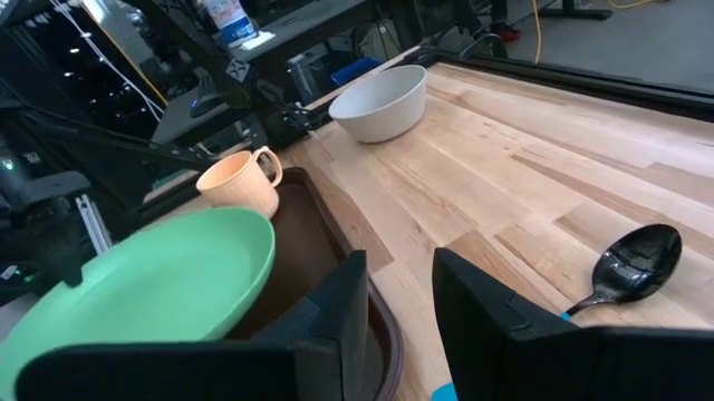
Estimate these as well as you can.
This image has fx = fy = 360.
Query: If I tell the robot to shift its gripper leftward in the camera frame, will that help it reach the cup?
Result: Yes.
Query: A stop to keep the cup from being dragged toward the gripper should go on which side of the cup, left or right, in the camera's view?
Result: Right.
